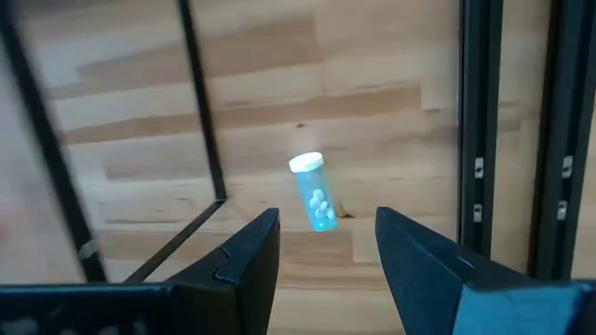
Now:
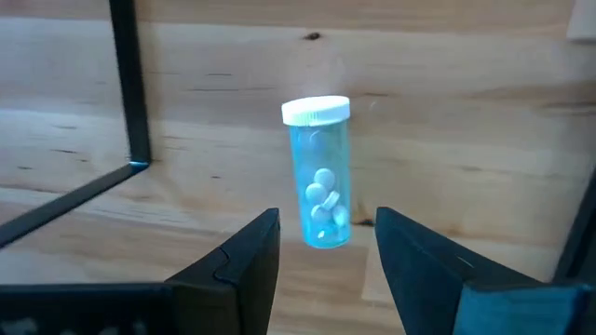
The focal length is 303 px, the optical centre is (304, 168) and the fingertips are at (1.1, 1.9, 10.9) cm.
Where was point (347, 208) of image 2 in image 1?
[332, 209]
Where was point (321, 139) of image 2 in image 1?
[312, 174]
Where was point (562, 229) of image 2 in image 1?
[453, 205]
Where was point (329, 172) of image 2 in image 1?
[320, 191]
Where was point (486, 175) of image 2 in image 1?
[404, 181]
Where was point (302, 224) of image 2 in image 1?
[310, 221]
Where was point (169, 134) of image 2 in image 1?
[234, 182]
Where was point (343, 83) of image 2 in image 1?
[319, 145]
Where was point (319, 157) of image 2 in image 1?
[313, 185]
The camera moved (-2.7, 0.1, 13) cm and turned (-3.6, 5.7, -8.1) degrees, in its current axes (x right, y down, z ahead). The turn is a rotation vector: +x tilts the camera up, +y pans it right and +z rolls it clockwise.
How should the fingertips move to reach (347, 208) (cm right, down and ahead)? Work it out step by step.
Match in image 1: (332, 209)
Lens distortion: small
With the camera's turn undone = (332, 209) rotated by (3.6, -5.7, 8.1) degrees = (297, 191)
Shift in x = 297 − 347 = -50 px
Pixels from centre = 297 − 304 = -7 px
Depth = (focal length × move right − pixels from centre × move ahead) ÷ shift = (303 × (-2.7) − (-7) × 13) ÷ (-50) = (-818.1 − (-91)) ÷ (-50) = -727.1 ÷ (-50) = 14.5 cm
Right of the camera = (x − centre x) × depth ÷ focal length = (347 − 304) × 14.5 ÷ 303 = 2.1 cm
Down from the camera = (y − centre y) × depth ÷ focal length = (208 − 168) × 14.5 ÷ 303 = 1.9 cm
Offset = (right, down, depth) − fingertips = (2.1, 1.9, 14.5) − (1.1, 1.9, 10.9) = (1.0, 0.0, 3.6) cm
Between the fingers? no
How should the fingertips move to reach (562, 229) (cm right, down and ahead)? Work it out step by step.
Match in image 1: (453, 205)
Lens distortion: small
With the camera's turn undone = (453, 205) rotated by (3.6, -5.7, 8.1) degrees = (411, 202)
Shift in x = 411 − 562 = -151 px
Pixels from centre = 411 − 304 = 107 px
Depth = (focal length × move right − pixels from centre × move ahead) ÷ shift = (303 × (-2.7) − 107 × 13) ÷ (-151) = (-818.1 − 1391) ÷ (-151) = -2209.1 ÷ (-151) = 14.6 cm
Right of the camera ≈ 12.6 cm
Down from the camera ≈ 3.0 cm
Offset = (right, down, depth) − fingertips = (12.6, 3.0, 14.6) − (1.1, 1.9, 10.9) = (11.5, 1.1, 3.7) cm
Between the fingers? no
